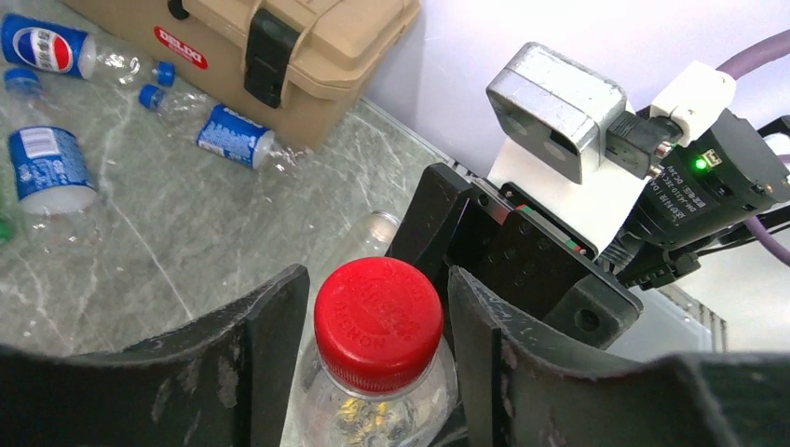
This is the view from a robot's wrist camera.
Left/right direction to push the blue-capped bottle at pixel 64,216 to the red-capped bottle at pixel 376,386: right.
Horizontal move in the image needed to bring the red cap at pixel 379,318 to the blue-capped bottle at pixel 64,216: left.
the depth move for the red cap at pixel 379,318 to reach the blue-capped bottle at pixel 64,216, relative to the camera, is farther
